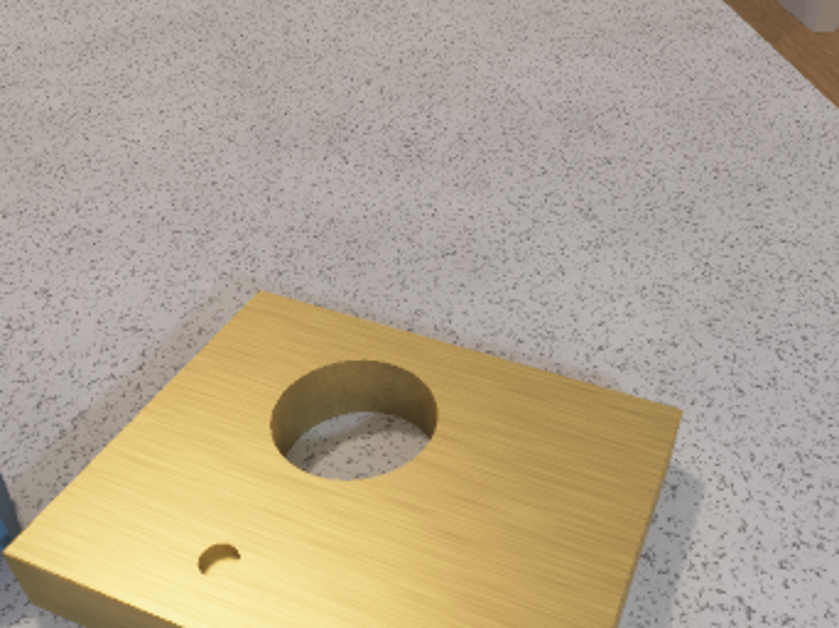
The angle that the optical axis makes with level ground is 39 deg.
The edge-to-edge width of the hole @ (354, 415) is 5.3cm.
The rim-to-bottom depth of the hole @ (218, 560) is 0.5cm.
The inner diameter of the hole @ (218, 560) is 1.1cm.
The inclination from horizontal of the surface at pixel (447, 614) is 0 deg.
